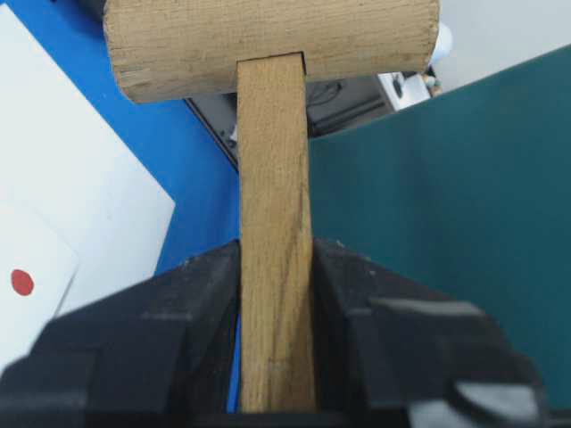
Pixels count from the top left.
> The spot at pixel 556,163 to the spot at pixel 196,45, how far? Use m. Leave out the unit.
0.490
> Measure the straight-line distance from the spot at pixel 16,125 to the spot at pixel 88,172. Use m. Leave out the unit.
0.068
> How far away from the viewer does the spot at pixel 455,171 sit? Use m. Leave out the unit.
0.611
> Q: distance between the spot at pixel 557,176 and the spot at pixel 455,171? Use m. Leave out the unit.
0.101
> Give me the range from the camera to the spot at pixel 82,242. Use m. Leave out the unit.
0.427
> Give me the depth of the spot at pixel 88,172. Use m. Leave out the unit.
0.458
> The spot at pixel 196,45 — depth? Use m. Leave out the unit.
0.156
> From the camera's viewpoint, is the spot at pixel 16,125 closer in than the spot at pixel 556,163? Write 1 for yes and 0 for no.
1
